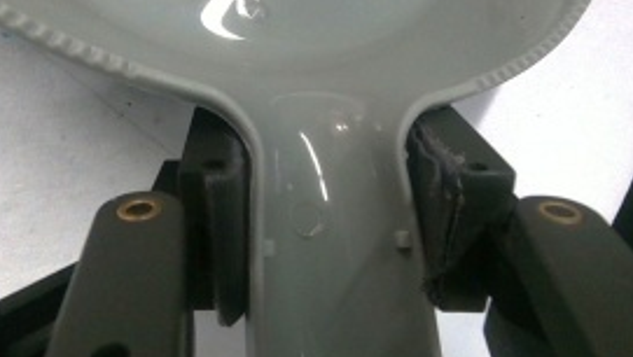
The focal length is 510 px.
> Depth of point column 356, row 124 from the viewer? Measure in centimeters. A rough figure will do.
Point column 356, row 124 sits about 10cm away.
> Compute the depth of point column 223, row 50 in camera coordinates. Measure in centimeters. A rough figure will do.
About 11cm from the camera.
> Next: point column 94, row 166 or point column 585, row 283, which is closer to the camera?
Should be point column 585, row 283.
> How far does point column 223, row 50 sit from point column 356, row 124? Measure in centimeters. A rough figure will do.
Looks like 4cm.
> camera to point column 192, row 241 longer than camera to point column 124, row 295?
yes
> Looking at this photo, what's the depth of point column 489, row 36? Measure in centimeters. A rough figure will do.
I'd estimate 12cm.
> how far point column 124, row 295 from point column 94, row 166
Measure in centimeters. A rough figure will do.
Best guess: 6cm.
